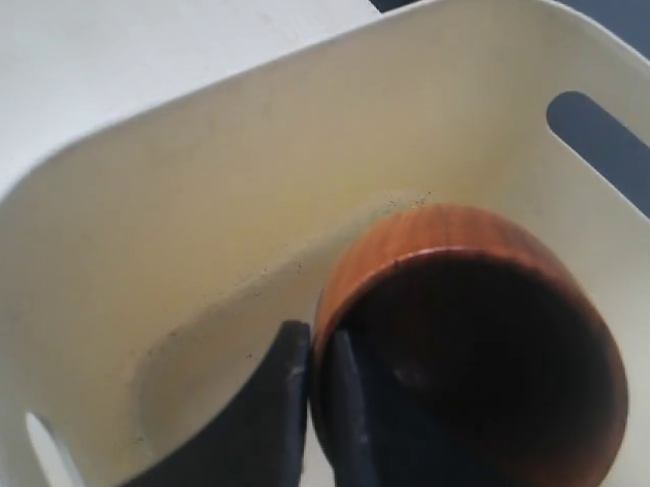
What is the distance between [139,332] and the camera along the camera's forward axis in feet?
0.740

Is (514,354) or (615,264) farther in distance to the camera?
(615,264)

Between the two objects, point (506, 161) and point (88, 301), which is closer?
point (88, 301)

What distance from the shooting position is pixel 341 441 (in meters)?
0.074

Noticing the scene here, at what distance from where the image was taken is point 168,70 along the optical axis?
0.335 metres

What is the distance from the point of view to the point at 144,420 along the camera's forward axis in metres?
0.233

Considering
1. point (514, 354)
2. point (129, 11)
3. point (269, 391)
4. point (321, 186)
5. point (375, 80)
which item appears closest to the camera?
point (269, 391)

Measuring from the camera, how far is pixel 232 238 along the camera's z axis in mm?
219

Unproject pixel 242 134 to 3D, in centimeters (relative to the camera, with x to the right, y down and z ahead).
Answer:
(-2.8, -3.8, 17.4)

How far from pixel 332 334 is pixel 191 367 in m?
0.160

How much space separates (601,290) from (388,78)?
0.495 feet

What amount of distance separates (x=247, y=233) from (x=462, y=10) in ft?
0.410

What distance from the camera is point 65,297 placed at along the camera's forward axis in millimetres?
164

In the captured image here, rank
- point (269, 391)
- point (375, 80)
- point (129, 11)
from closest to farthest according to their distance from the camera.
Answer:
point (269, 391) → point (375, 80) → point (129, 11)

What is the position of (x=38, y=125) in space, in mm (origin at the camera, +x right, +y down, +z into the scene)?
(-168, -70, 298)

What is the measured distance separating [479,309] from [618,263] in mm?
140

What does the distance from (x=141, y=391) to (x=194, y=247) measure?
80mm

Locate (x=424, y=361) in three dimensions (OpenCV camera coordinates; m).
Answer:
(0.028, 0.033, 0.144)

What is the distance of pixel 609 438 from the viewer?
4.35 inches

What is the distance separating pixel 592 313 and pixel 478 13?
136 millimetres

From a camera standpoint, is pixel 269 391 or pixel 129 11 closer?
pixel 269 391

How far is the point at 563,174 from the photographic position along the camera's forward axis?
0.791ft

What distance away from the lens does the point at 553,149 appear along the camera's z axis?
238mm
